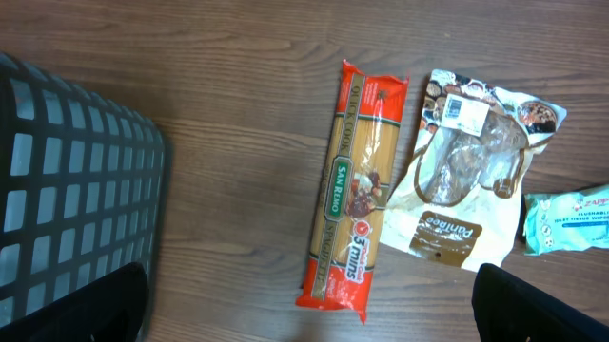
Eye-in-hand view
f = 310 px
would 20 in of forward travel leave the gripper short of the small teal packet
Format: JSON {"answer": false}
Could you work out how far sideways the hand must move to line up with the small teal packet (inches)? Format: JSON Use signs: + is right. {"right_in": 11.9}
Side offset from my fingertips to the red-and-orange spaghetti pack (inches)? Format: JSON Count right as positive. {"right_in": 2.3}
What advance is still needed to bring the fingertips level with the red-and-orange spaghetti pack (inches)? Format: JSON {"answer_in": 9.8}
